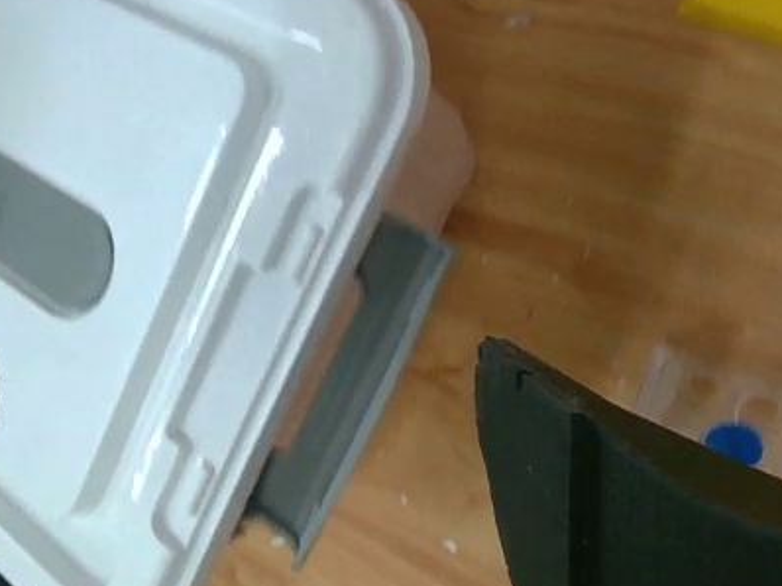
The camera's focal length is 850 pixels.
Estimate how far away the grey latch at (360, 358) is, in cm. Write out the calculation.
Real size ≈ 9.6 cm
Edge pixels: (281, 532), (419, 232)
Size in pixels = √((419 − 281)² + (532 − 232)²) = 330 px
Depth = focal length × real size / size in pixels = 850 × 9.6 / 330 = 24.7 cm
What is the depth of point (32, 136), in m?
0.264
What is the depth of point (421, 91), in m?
0.214
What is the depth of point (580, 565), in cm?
9.8
